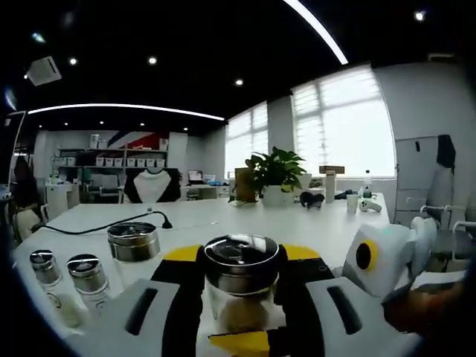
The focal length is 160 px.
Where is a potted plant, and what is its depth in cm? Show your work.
Pixel: (278, 170)
Endpoints: (271, 153), (288, 203)
Apparent size = √((288 - 271)² + (203 - 153)²) = 53 px
True size ≈ 33.1 cm
Distance = focal length · true size / apparent size = 160 · 33.1 / 53 = 99.9 cm
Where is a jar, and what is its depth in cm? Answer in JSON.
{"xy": [242, 267], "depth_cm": 8.4}
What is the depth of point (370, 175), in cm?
80.1
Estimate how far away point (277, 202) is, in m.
0.894
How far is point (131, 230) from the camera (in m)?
0.110
